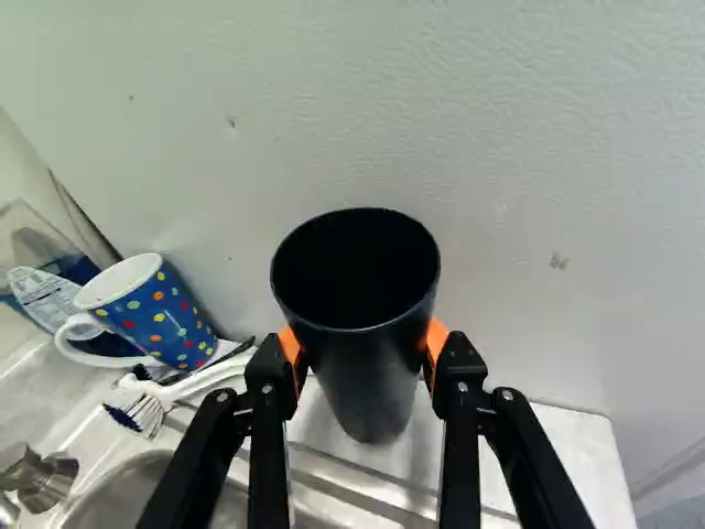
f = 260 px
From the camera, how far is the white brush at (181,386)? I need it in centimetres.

29.8 centimetres

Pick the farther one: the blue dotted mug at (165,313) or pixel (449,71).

the blue dotted mug at (165,313)

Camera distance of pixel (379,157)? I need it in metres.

0.155 metres

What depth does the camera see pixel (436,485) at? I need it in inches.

8.3 inches

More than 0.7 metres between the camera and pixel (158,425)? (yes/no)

no

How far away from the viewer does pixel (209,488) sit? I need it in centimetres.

9.6 centimetres

